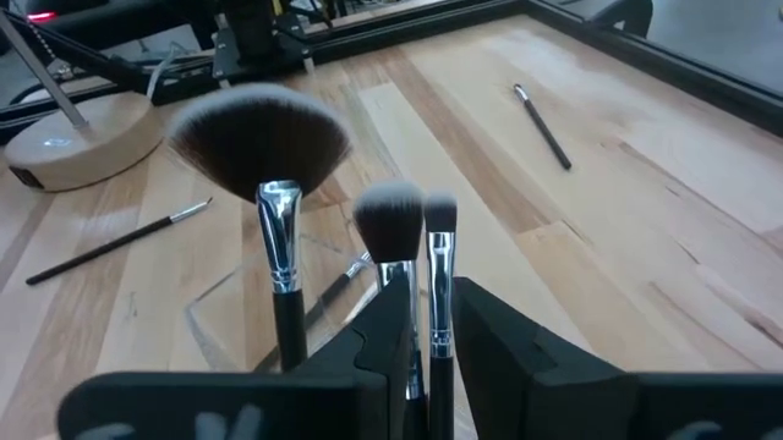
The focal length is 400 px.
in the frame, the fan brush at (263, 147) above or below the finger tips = above
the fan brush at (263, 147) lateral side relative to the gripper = left
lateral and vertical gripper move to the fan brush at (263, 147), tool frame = left by 60mm / up by 29mm
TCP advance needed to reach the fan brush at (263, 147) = 55mm
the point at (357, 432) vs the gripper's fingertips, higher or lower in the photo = lower
